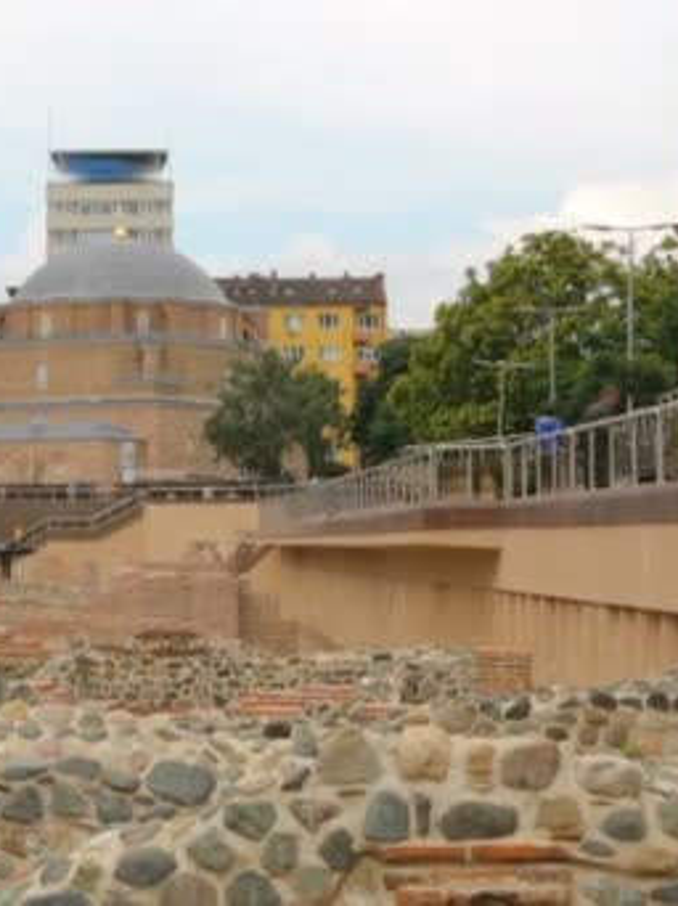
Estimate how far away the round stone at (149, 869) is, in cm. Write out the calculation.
Edge pixels: (115, 868), (176, 865)
True size ≈ 21.7 cm
Apparent size = √((176 − 115)² + (868 − 865)²) = 61 px
Focal length ≈ 2370 px
Depth = focal length × true size / apparent size = 2370 × 21.7 / 61 = 843.1 cm
